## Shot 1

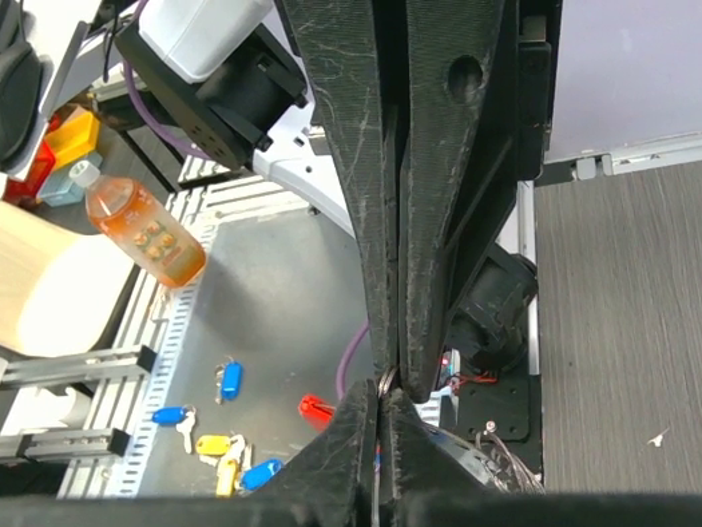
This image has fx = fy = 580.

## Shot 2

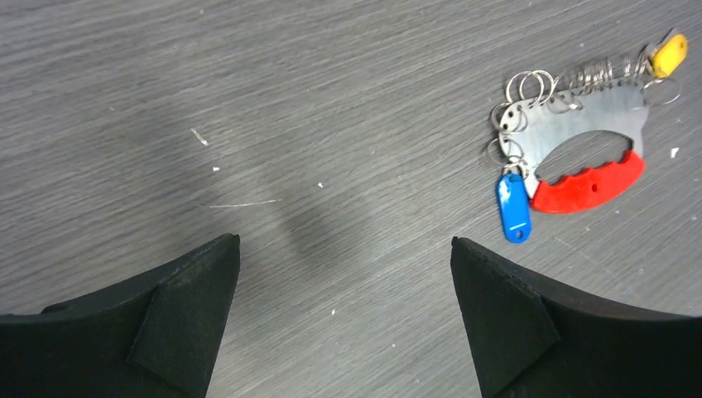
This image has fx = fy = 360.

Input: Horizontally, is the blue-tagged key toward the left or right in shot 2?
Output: Right
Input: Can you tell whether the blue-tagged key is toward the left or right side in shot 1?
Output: Left
